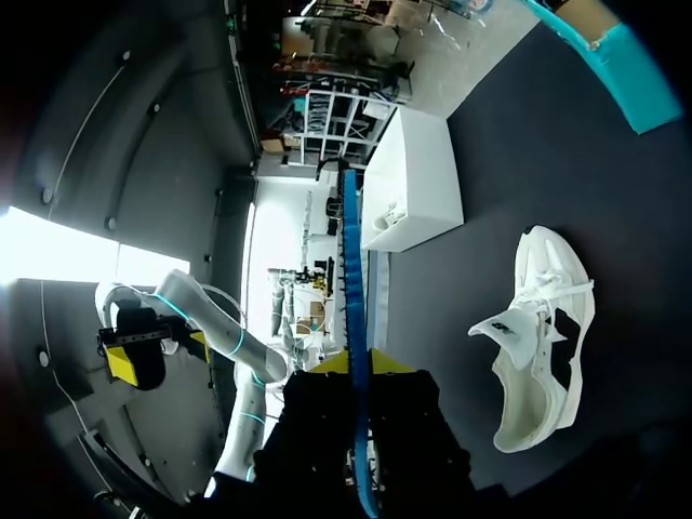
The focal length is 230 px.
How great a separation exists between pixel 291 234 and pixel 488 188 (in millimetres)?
4666

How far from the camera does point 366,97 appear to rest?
2.526 meters

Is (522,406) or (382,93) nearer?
(522,406)

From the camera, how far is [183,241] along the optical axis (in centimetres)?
304.2

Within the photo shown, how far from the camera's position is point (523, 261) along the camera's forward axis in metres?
0.241

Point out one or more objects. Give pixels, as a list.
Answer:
- insole (351, 304)

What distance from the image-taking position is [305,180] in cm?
471.0

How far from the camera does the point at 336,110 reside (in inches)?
139.88

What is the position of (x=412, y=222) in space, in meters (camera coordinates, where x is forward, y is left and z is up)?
(0.470, -0.107, 0.094)

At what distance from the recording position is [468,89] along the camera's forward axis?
4.436 feet

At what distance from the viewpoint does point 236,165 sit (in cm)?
427.2

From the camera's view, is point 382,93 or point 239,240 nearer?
point 382,93

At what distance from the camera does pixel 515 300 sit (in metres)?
0.217

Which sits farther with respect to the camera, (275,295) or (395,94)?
(395,94)

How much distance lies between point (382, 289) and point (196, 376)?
4539mm

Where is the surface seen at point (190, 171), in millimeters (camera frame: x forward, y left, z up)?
(2840, 2960, 1640)

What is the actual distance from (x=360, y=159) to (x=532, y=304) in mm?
5188

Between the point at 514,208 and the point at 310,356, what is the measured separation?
481.6 cm
